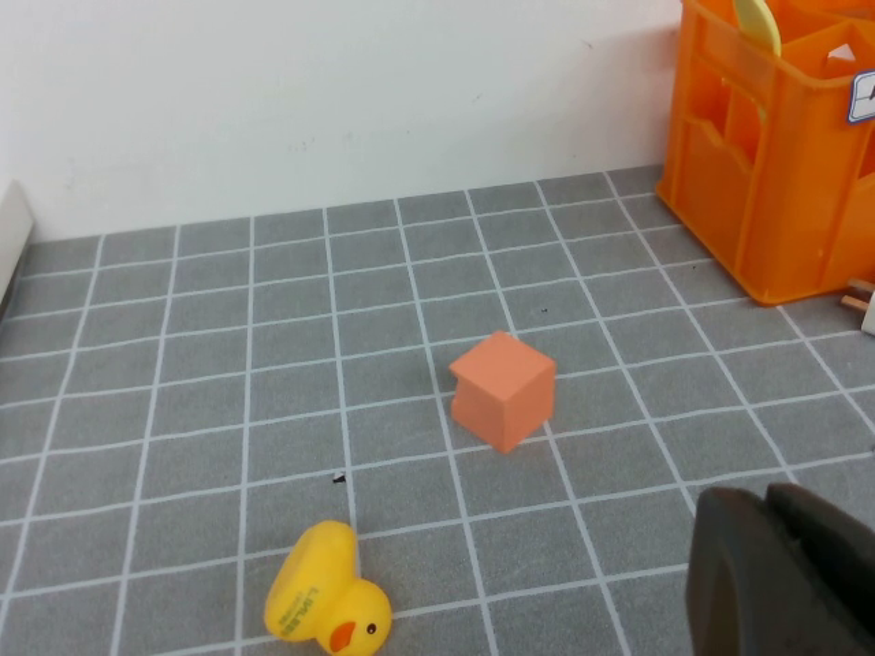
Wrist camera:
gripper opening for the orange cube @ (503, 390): 55 mm
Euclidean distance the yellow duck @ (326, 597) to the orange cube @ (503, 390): 124 mm
